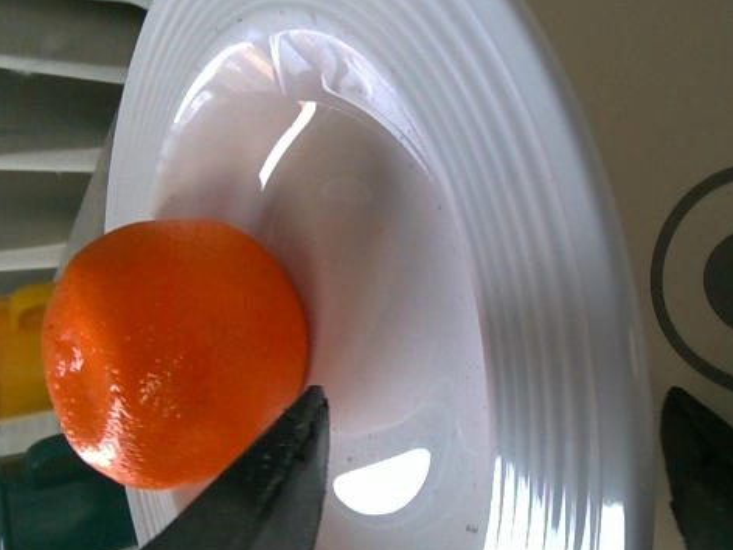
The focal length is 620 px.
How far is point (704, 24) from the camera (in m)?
0.097
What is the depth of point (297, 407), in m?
0.092
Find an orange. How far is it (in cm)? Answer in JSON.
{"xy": [173, 336], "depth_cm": 14.5}
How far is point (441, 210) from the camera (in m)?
0.137
